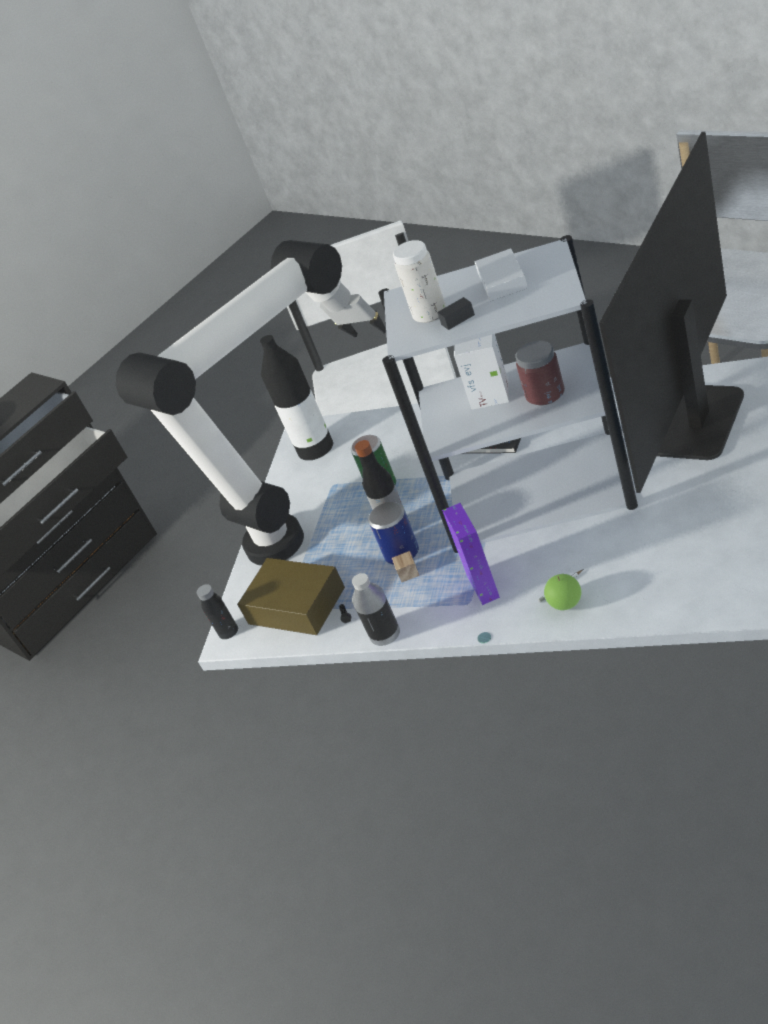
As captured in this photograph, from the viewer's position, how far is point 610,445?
2329 millimetres

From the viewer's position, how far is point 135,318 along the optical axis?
529.7 cm

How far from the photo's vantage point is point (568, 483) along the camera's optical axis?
2.28 metres

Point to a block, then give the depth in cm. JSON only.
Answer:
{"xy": [456, 313], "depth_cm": 195.6}

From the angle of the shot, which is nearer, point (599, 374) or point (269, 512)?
point (599, 374)

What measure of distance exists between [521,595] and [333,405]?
1.55m

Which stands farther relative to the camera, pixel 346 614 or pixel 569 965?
pixel 569 965

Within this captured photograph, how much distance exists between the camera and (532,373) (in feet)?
6.76

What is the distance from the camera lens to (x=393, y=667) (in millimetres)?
3298

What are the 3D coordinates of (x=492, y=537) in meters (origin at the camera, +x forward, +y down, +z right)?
(2.239, 0.050, 0.212)

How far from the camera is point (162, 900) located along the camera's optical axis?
295.6 cm

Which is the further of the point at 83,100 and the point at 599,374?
the point at 83,100

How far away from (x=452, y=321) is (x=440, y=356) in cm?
159.4

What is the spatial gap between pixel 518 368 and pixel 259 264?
11.603ft

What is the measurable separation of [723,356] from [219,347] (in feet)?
7.42

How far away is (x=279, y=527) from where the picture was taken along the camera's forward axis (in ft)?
7.72

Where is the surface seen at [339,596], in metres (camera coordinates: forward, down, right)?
(2.259, 0.167, -0.088)

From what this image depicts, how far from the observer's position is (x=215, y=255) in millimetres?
5573
